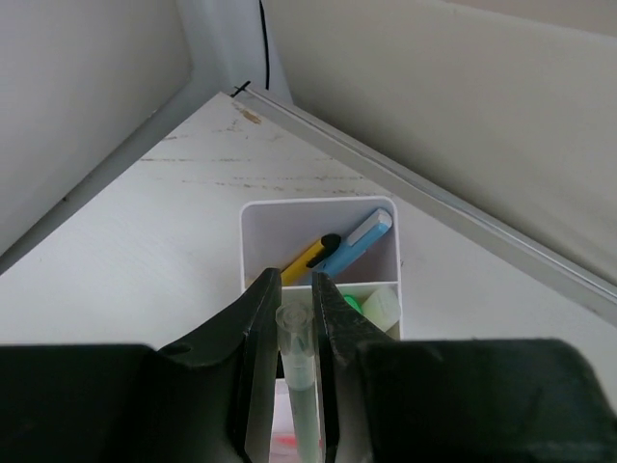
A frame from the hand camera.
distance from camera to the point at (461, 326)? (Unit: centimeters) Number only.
33.3
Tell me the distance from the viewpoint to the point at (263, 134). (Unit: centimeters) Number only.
43.1
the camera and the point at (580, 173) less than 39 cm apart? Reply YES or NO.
YES
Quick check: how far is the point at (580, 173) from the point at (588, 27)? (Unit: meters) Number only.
0.111
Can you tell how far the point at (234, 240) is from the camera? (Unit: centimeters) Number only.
37.0
